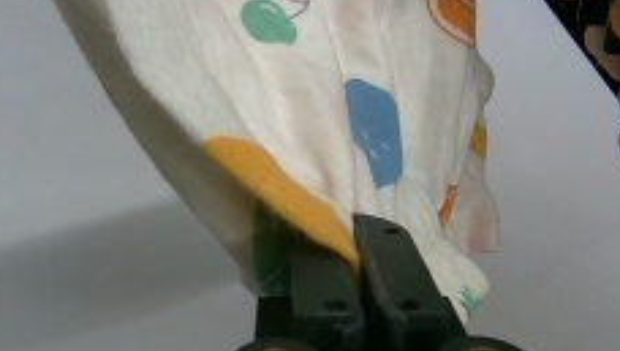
> Pixel (237, 9) and pixel (134, 102): which one is nearer to the camera?
Pixel (134, 102).
> Distance between pixel (599, 336) and pixel (237, 9) please
(Unit: inches)
About 13.0 inches.
> Compare the depth of pixel (180, 115) and pixel (566, 39). Which is farther?
Pixel (566, 39).
> Determine whether pixel (599, 336) is located at a distance greater than 6 inches from the camera. Yes or no?
Yes.
> Say which is nearer to the lens: pixel (208, 311) or pixel (376, 115).
Pixel (376, 115).
> What distance is there between pixel (180, 115) and pixel (566, 39) in inches?
About 22.3 inches.
